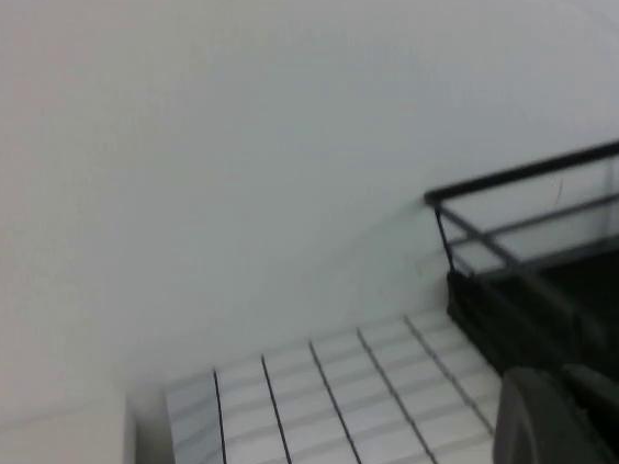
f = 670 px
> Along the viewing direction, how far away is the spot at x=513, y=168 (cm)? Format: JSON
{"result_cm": 59.4}
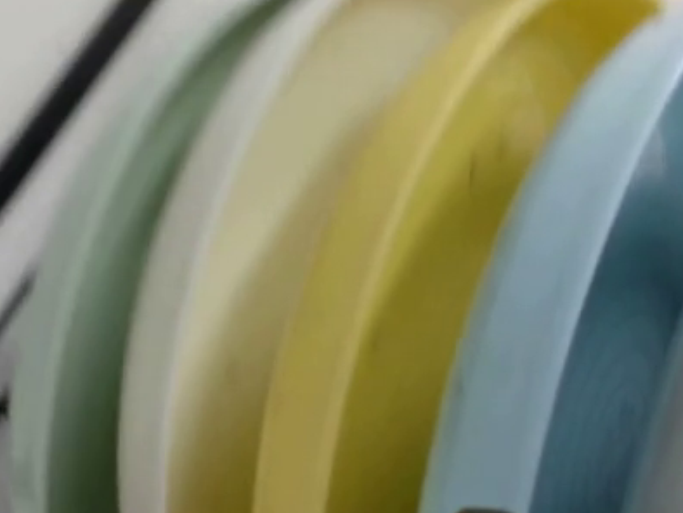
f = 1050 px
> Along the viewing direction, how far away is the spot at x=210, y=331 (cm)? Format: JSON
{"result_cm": 16.7}
